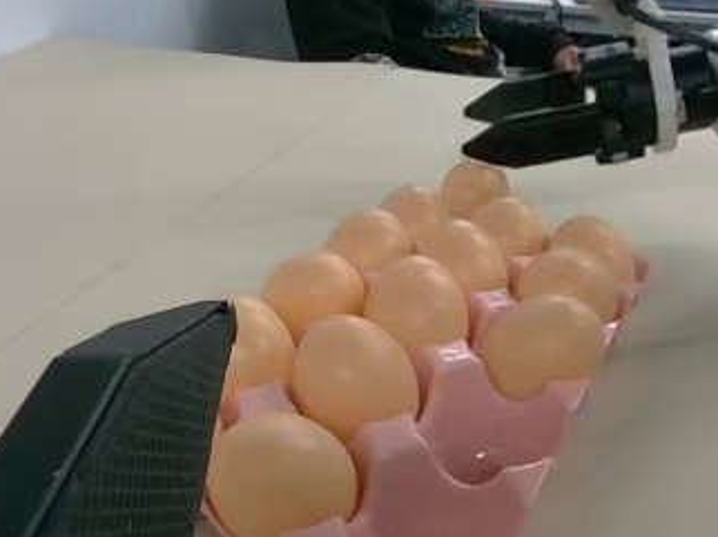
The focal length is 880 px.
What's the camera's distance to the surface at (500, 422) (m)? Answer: 0.270 m
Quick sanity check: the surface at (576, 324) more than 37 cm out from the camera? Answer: nope
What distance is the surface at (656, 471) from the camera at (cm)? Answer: 30.1 cm
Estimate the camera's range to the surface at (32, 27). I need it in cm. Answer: 92.0 cm
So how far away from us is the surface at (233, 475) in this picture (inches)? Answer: 9.1 in
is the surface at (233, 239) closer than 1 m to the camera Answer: yep
